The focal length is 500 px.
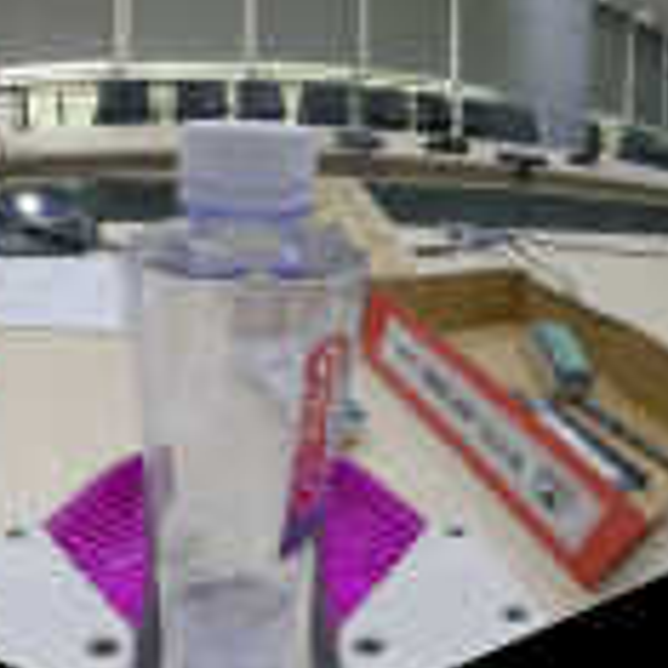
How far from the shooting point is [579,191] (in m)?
2.152

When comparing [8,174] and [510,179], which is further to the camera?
[510,179]

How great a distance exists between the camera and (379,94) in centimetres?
476.4

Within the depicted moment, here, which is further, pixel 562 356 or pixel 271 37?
pixel 271 37

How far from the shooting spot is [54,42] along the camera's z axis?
3707 mm

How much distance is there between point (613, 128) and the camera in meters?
7.059

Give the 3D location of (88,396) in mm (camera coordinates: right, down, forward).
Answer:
(-197, 57, 373)

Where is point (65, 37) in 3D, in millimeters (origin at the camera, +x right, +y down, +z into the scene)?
(-2554, -2893, 3734)

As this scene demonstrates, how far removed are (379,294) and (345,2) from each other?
5.658m

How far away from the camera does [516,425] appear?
0.318m

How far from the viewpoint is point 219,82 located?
438.5cm

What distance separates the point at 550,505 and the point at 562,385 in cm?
16.7

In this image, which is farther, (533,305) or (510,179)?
(510,179)

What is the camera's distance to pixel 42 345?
1.401 ft

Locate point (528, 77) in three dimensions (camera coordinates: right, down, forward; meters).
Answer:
(1.906, -2.231, 3.902)

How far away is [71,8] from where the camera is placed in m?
3.616

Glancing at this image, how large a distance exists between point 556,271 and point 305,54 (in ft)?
16.785

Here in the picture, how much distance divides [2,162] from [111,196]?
18.26 inches

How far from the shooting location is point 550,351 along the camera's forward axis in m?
0.458

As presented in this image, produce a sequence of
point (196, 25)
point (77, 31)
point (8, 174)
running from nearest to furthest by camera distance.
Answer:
1. point (8, 174)
2. point (77, 31)
3. point (196, 25)

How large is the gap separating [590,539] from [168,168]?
5.840 ft

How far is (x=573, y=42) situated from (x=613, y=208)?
2.014 m

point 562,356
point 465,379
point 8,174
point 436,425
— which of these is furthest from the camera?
point 8,174
